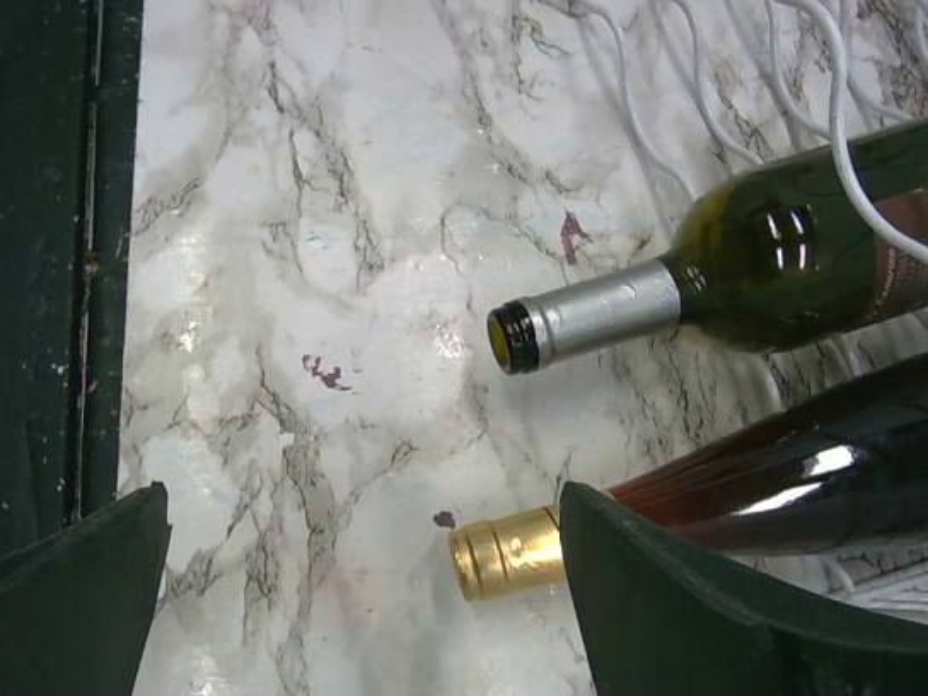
With the camera looking straight north, which compass direction, east or west, leads from the gold cap at <505, 555> toward the wine bottle at <775, 265>? east
Could a small leftward step, from the camera's view, help line the gripper up with the wine bottle at <775, 265>? no
